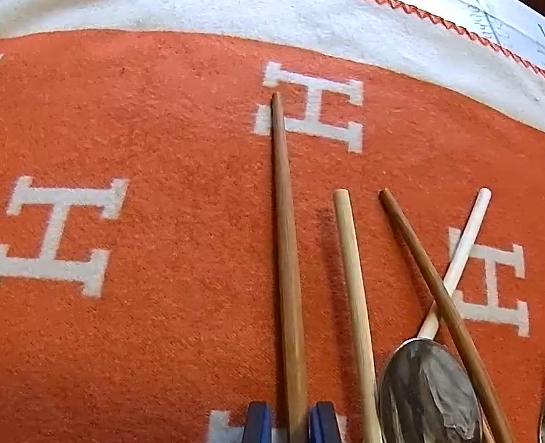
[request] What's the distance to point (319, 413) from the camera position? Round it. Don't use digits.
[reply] Ten centimetres.
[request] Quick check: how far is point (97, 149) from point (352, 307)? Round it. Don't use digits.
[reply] Eleven centimetres.
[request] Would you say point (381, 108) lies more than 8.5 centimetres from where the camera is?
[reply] Yes.
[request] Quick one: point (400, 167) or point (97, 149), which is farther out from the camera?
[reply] Point (400, 167).
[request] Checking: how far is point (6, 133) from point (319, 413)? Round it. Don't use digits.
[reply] Sixteen centimetres.
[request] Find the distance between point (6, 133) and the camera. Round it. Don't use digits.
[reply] Fourteen centimetres.
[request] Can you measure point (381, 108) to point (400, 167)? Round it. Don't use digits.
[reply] Three centimetres.
